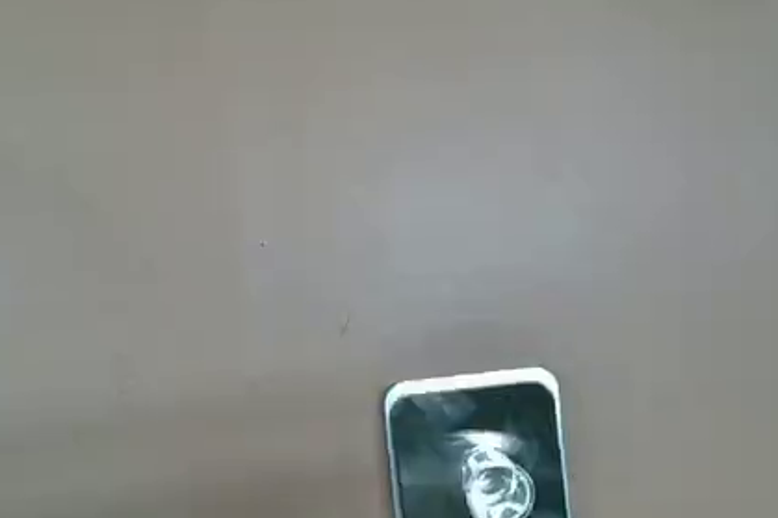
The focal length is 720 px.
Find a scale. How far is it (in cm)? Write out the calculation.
Position in the image: (476, 448)
Endpoints: (394, 501), (566, 485)
Span in the image = sqrt((566 - 394)^2 + (501 - 485)^2) = 173 px
Actual span ≈ 14.2 cm
Depth = focal length * actual span / span in the image = 720 * 14.2 / 173 = 59.1 cm
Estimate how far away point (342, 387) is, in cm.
61.5
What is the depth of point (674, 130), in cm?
62.3
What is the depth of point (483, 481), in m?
0.592
